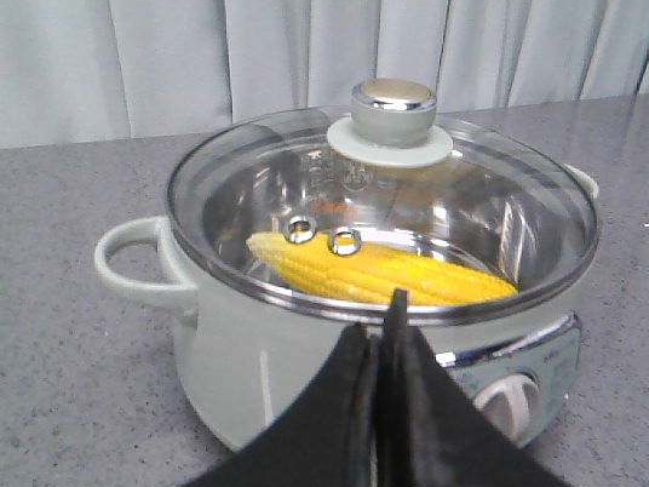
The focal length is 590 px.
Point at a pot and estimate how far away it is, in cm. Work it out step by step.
Position in the image: (243, 356)
Opposite edges: (96, 267), (592, 261)
Span in the image = sqrt((592 - 96)^2 + (267 - 261)^2) = 496 px
Real span: about 24.0 cm
Distance = focal length * real span / span in the image = 590 * 24.0 / 496 = 28.5 cm
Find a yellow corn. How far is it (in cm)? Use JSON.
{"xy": [377, 275], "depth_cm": 34.2}
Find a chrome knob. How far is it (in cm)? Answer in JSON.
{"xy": [394, 104], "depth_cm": 29.6}
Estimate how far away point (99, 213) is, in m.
0.555
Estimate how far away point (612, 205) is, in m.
0.639
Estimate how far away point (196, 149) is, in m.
0.351
